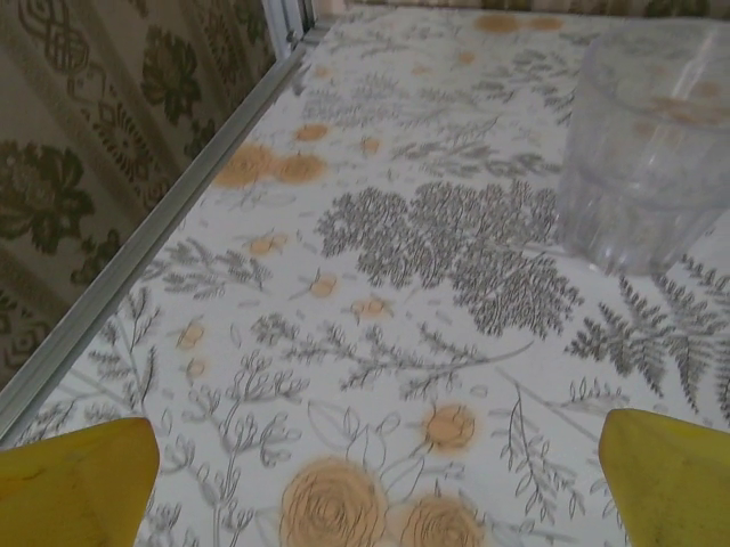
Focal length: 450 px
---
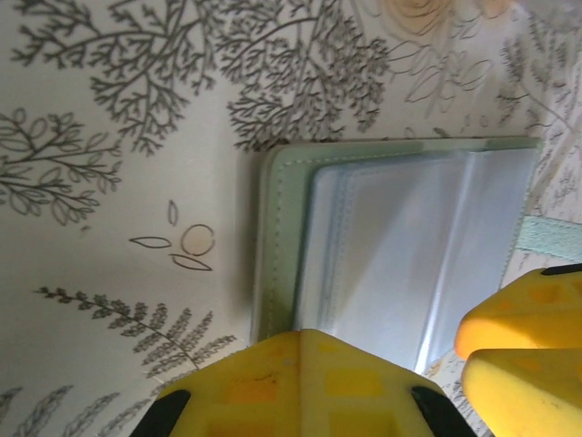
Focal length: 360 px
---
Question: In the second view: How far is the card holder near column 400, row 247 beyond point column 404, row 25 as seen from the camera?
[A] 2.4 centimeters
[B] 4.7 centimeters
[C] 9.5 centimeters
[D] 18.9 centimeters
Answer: [A]

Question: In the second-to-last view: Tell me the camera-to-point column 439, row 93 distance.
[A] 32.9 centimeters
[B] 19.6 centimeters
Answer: [A]

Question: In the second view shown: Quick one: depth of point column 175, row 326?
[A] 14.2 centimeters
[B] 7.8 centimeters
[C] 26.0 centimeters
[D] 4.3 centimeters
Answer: [B]

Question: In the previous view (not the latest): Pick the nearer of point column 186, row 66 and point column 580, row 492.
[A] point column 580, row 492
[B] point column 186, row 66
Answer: [A]

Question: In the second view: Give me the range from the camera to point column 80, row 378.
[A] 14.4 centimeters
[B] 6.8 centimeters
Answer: [B]

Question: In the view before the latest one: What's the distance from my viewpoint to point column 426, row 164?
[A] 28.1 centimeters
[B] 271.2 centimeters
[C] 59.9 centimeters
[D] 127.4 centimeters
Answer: [A]

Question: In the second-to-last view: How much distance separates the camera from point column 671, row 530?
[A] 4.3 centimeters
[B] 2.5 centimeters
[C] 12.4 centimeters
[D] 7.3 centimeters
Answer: [D]

